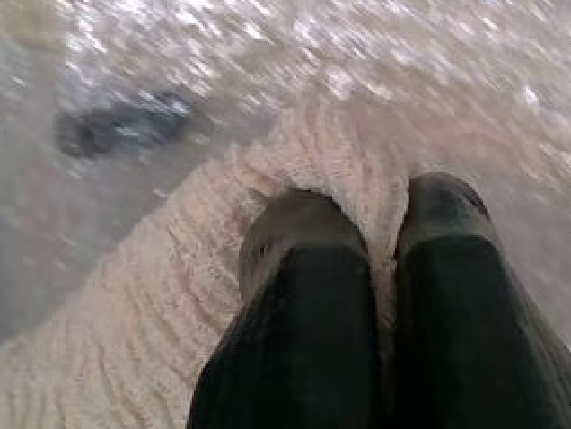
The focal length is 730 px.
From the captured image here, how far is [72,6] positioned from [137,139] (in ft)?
0.162

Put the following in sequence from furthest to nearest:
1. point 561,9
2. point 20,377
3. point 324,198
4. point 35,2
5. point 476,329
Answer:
point 35,2, point 561,9, point 20,377, point 324,198, point 476,329

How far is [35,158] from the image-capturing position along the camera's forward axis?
0.905 feet

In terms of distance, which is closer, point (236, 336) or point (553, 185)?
point (236, 336)

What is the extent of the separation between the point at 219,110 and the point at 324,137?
0.145m

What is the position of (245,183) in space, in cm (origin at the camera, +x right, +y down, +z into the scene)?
(-0.5, -0.4, 10.0)

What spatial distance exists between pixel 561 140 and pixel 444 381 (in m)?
0.150

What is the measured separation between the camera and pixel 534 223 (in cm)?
20.5

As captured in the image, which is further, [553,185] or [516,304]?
[553,185]

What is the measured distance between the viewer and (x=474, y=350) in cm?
6.2

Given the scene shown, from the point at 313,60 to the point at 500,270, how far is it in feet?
0.508

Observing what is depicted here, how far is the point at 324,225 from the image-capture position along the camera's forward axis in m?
0.079

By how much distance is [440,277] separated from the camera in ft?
0.227

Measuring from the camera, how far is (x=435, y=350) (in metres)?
0.064

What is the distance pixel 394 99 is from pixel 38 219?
15.2 centimetres

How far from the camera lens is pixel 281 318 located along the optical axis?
6.5 centimetres

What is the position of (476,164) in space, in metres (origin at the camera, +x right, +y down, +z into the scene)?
(0.055, -0.014, 0.206)

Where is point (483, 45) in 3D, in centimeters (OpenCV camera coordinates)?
(5.5, -4.6, 19.6)

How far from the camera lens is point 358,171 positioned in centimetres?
8.8

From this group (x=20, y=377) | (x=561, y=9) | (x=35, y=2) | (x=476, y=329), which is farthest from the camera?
(x=35, y=2)

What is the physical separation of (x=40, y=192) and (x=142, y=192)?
0.048m

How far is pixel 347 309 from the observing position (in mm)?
66
